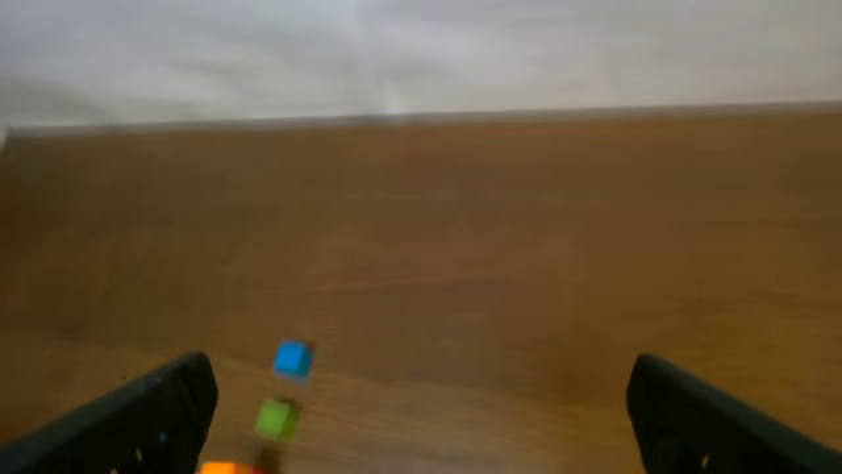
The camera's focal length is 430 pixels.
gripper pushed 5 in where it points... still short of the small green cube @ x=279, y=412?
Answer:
yes
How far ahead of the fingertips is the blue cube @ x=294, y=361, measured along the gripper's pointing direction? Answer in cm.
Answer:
around 25.1 cm
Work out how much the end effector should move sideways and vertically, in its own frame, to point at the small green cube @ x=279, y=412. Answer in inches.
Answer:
5.4 in to the left / 10.4 in down
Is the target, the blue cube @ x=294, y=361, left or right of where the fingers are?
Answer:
left
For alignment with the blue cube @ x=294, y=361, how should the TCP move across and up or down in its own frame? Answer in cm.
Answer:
13.2 cm to the left / 24.0 cm down
